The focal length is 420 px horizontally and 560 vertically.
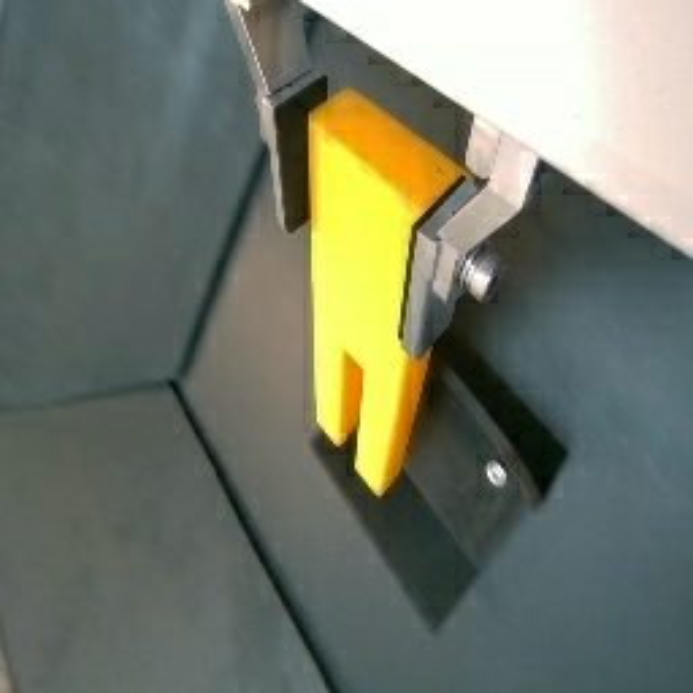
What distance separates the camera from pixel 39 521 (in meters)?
0.394

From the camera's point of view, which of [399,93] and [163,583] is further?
[163,583]

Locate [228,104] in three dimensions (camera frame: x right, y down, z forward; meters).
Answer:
(-0.089, -0.147, 0.341)

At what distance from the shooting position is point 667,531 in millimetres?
211

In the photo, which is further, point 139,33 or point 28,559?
point 28,559

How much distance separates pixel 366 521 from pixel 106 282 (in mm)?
297

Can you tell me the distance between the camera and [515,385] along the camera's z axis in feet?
0.825

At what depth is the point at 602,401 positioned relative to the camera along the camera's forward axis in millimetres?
226

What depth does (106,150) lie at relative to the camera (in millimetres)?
353

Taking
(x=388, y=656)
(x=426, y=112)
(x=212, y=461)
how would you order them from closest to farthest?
(x=426, y=112)
(x=388, y=656)
(x=212, y=461)

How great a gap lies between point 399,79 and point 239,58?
0.426 feet

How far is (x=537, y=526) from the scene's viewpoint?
246 mm

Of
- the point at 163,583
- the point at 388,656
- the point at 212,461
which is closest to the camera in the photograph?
the point at 388,656

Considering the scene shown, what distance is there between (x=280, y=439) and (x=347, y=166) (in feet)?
0.850

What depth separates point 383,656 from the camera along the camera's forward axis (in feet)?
1.015

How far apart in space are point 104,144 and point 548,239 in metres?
0.345

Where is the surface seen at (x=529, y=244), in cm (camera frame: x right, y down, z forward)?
(11.1, -4.4, 24.4)

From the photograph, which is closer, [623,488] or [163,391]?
[623,488]

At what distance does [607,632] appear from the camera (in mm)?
227

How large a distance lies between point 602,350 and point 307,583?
25.5cm

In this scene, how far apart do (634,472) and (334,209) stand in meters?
0.192

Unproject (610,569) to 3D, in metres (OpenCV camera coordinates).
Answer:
(0.147, 0.091, 0.226)

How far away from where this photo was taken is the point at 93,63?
33.0 cm
